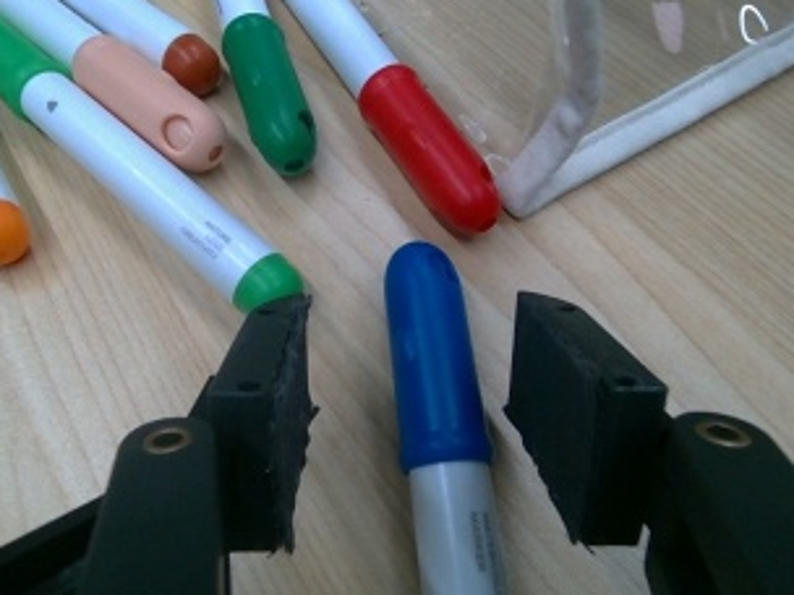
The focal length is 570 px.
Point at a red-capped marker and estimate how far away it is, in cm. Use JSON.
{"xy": [445, 168], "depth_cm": 13.1}
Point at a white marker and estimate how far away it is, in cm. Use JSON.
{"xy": [252, 275], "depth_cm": 11.8}
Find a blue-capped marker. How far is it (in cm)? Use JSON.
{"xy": [440, 413], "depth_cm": 10.3}
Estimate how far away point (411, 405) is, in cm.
10.6
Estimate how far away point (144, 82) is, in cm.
13.8
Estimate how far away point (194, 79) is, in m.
0.150
